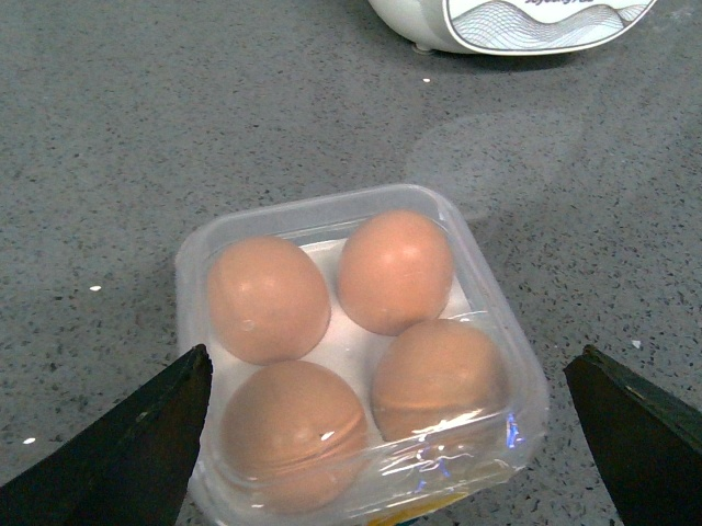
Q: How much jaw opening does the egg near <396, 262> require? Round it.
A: 4 cm.
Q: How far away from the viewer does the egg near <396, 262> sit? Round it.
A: 14 cm.
